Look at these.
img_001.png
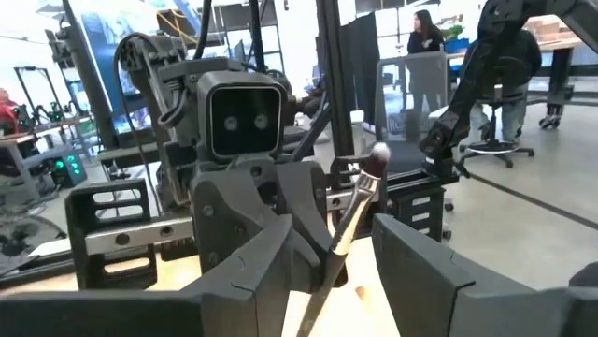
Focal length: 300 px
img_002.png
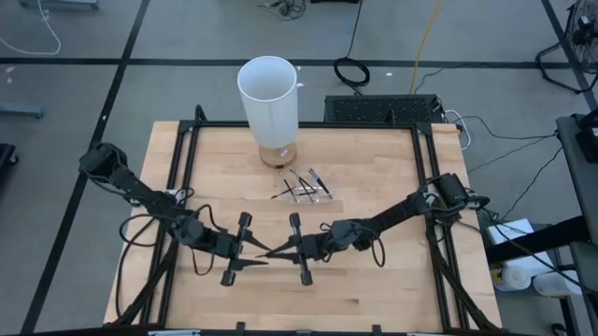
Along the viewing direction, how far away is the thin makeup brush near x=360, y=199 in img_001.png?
11.9 centimeters
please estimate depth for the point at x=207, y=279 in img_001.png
6.3 centimeters
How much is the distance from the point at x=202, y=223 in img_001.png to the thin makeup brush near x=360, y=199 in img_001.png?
8.0 centimeters
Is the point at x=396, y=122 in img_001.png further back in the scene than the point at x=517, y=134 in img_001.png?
no
